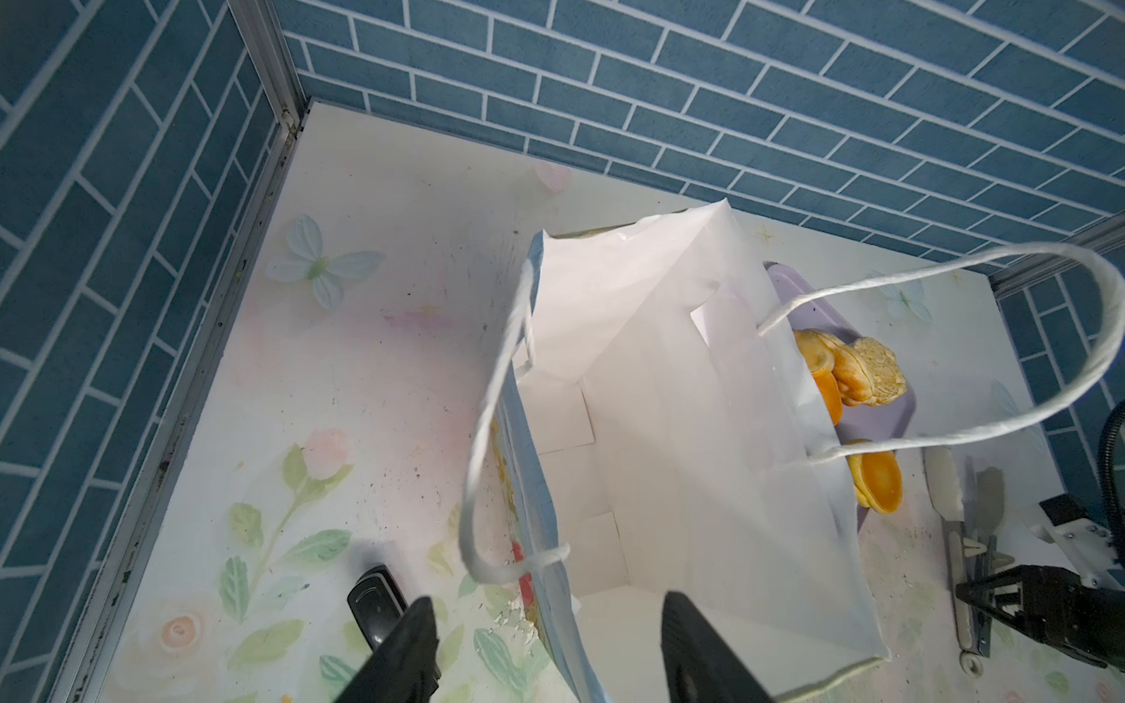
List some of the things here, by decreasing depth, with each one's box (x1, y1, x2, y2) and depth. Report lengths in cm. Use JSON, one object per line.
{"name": "bread pastry", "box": [851, 337, 907, 405], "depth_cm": 49.6}
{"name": "bread pastry", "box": [833, 344, 874, 407], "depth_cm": 43.9}
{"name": "black car key fob", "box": [347, 564, 407, 651], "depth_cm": 31.7}

